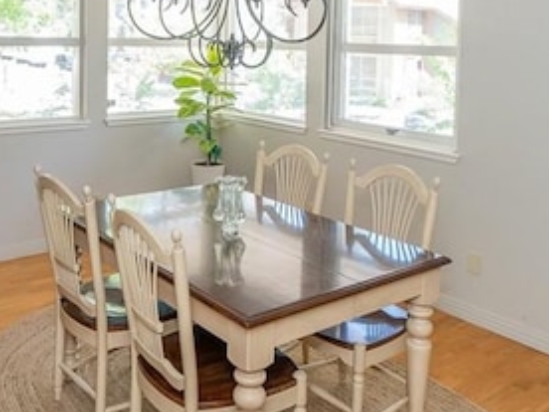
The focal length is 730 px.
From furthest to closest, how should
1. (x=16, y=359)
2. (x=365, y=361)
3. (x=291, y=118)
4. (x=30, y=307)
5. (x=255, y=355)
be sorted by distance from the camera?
(x=291, y=118) > (x=30, y=307) > (x=16, y=359) > (x=365, y=361) > (x=255, y=355)

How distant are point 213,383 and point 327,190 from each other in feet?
9.00

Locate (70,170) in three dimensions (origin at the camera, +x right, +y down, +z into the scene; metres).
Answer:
(-1.40, -0.24, 5.03)

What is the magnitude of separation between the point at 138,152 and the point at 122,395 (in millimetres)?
2651

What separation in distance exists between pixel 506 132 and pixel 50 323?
8.23 ft

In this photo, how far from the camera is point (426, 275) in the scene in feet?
7.83

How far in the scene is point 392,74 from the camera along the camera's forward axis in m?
4.43

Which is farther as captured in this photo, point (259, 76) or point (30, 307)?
point (259, 76)

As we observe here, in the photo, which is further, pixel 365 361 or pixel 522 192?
pixel 522 192

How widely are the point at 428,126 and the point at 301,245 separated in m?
1.91

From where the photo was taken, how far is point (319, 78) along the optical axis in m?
4.77

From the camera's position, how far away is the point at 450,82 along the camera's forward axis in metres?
4.06

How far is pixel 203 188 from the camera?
3364 mm

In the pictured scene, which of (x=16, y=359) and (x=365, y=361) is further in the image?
(x=16, y=359)

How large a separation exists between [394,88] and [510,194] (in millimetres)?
1092

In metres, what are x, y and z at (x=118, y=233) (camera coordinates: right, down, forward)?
(-0.47, 0.09, 2.18)

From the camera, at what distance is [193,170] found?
17.9 ft

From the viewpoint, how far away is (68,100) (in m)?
5.04

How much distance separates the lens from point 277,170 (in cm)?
368

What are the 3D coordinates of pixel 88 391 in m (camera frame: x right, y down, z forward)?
(-0.72, 0.72, 2.78)

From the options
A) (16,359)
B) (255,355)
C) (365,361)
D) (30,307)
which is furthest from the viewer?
(30,307)

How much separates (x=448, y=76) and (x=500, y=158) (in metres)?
0.62

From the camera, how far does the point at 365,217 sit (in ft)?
14.7
